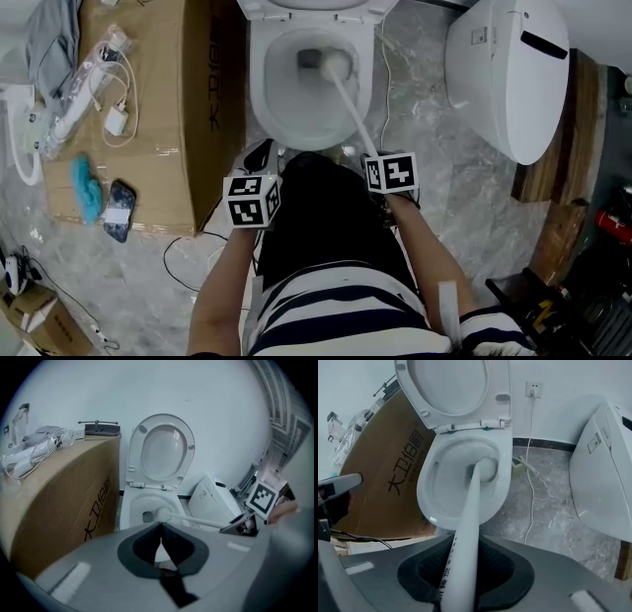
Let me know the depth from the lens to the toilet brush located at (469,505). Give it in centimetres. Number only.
12.3

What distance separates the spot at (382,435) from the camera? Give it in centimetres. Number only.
28.0

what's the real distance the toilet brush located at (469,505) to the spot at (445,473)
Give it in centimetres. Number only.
39.3

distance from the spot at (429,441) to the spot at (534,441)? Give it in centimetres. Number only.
74.5

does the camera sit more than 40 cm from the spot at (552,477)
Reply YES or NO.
YES.

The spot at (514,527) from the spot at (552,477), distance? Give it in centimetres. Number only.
43.9

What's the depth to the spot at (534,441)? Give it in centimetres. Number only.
67.1

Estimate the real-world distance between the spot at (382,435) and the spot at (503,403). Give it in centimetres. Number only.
46.1

